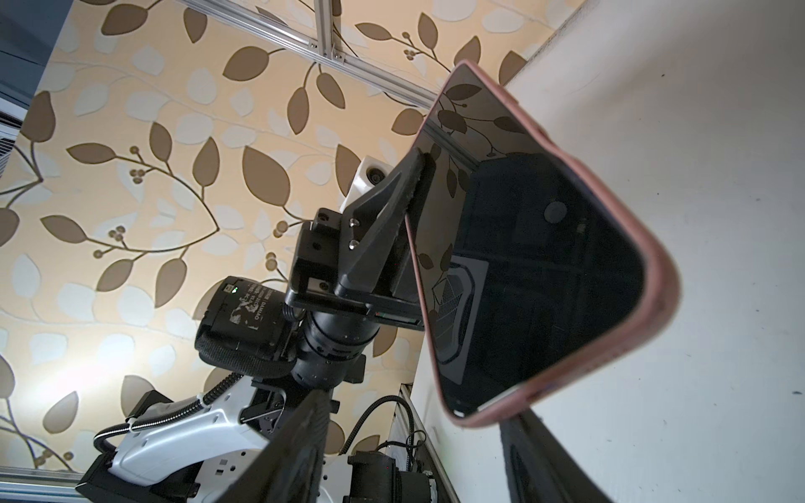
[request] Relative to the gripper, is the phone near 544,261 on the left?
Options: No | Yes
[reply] No
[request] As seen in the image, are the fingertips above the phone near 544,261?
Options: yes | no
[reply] no
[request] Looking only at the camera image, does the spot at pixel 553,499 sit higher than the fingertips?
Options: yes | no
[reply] no
